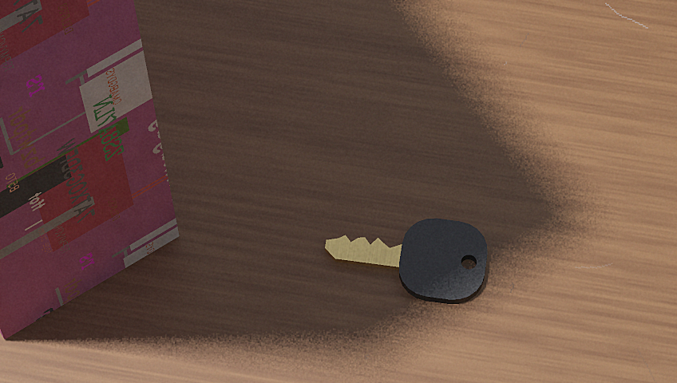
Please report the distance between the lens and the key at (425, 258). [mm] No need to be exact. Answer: about 570 mm
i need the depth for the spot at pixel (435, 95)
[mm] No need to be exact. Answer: about 594 mm
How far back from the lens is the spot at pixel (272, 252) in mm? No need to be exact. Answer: about 575 mm
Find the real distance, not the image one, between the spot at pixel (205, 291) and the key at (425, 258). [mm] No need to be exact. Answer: about 56 mm
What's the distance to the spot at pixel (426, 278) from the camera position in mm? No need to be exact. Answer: about 568 mm
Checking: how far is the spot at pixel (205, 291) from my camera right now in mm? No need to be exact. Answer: about 571 mm
